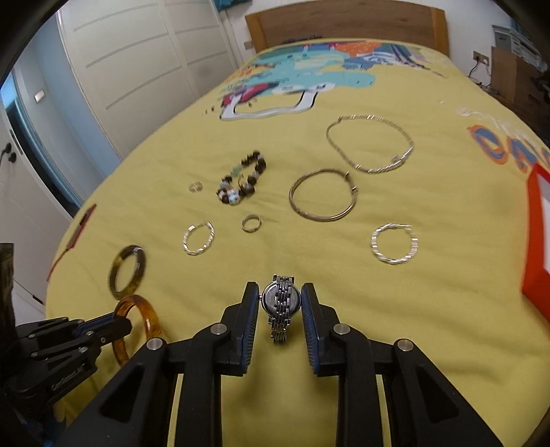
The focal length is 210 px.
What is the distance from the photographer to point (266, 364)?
125 millimetres

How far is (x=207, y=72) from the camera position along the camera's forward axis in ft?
3.916

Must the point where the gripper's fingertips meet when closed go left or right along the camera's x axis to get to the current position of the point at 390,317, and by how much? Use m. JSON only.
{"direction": "right", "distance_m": 0.073}

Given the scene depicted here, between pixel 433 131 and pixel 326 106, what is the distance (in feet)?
0.639

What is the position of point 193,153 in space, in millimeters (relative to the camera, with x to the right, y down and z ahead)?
(-158, -149, 347)

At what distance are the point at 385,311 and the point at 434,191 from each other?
0.432 feet

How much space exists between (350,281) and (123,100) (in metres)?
1.263

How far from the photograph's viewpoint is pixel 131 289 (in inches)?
7.84

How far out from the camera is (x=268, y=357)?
12.8cm

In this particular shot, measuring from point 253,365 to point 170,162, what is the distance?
14.96 inches

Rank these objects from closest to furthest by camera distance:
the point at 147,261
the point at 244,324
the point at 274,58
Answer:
the point at 244,324
the point at 147,261
the point at 274,58

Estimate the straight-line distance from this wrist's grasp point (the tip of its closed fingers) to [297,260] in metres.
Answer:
0.046

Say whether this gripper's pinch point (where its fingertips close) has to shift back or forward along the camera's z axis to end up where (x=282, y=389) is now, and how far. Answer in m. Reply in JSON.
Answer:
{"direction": "back", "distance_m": 0.018}

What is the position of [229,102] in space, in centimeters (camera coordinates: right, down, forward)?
(-14.6, -38.1, 51.6)

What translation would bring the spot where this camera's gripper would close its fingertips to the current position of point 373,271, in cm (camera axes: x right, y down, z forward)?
(6.8, -1.0, 1.5)

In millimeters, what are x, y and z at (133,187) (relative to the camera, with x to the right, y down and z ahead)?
(-304, -97, 359)

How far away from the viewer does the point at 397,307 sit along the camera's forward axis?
4.81 inches

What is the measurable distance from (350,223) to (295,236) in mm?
49

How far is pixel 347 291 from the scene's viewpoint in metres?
0.141

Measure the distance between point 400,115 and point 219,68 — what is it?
5.605ft

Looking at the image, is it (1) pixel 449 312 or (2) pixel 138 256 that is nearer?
(1) pixel 449 312

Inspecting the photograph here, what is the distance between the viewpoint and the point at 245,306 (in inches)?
3.59

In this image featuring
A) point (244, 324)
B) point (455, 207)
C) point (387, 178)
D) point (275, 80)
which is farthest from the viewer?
point (275, 80)

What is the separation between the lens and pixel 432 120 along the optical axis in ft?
0.783

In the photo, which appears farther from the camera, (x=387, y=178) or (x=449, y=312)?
(x=387, y=178)

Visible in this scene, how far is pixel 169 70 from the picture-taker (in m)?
0.892
